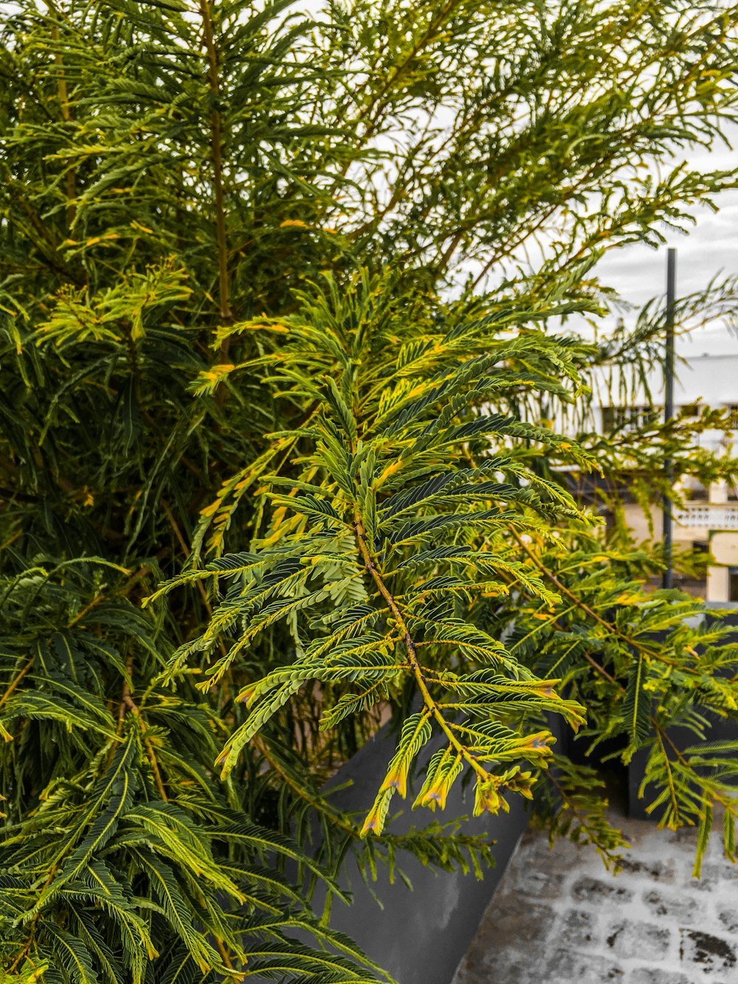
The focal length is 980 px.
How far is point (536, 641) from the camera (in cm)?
112.4
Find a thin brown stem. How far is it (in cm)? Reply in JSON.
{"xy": [413, 652], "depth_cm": 84.6}
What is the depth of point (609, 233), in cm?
133.2
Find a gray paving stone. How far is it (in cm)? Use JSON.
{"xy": [639, 940], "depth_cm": 220.5}
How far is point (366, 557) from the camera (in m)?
0.874
